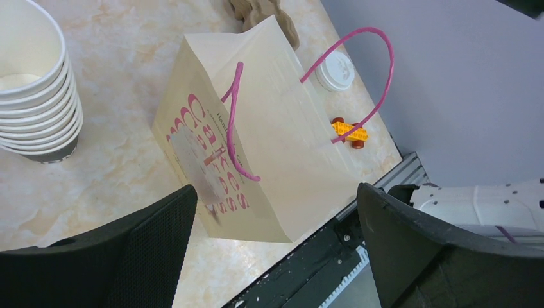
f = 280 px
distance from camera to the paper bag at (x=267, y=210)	10 inches
